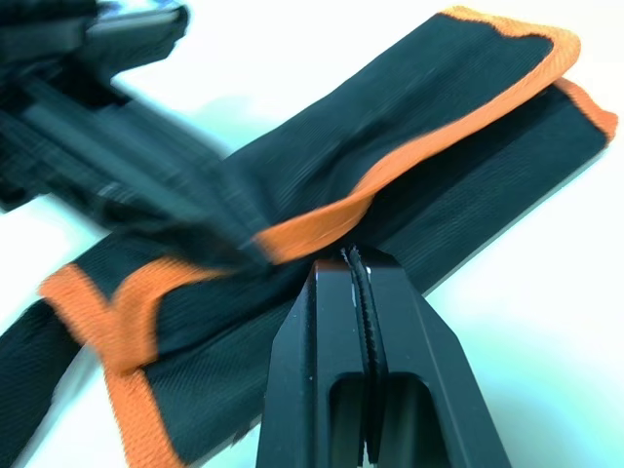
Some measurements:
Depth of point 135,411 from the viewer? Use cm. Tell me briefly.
The distance from the camera to point 135,411 is 8.9 centimeters.
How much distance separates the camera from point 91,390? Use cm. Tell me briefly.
Relative to the camera, point 91,390 sits at a depth of 10.2 centimeters.
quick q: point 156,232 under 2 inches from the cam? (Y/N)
N
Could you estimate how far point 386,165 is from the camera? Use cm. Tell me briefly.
Measured from the camera, point 386,165 is 9.9 centimeters away.
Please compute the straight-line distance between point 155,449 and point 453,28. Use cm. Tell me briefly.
Measured in 3D, the distance from point 155,449 to point 453,28 is 15.4 centimeters.
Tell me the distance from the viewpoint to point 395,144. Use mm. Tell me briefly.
Point 395,144 is at a depth of 106 millimeters.
